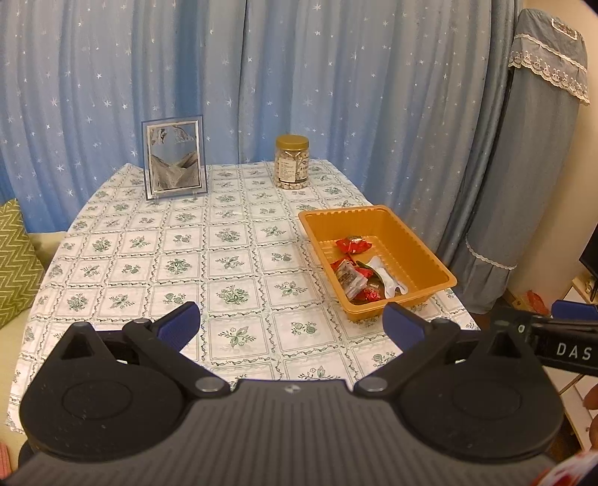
Say the depth of the spot at pixel column 422, row 332.
[A] 14.3 centimeters
[B] 22.7 centimeters
[C] 9.0 centimeters
C
How far off is the spot at pixel column 110, row 36 from whoever took this picture?
[A] 88.0 centimeters
[B] 59.5 centimeters
B
Let me know the depth of the spot at pixel column 145, row 28.
[A] 42.5 centimeters
[B] 19.2 centimeters
[C] 28.6 centimeters
[D] 63.3 centimeters
D
Tell me: the spot at pixel column 146, row 213 or the spot at pixel column 444, row 146, which is nearer the camera?
[A] the spot at pixel column 146, row 213
[B] the spot at pixel column 444, row 146
A
Is the spot at pixel column 429, row 145 more distant from the camera than 80 centimeters?
[A] Yes
[B] No
A
Between the spot at pixel column 145, row 28 and the spot at pixel column 110, row 36, how far is it?
[A] 35.2 centimeters
[B] 12.8 centimeters
[C] 25.1 centimeters
[D] 17.9 centimeters
B
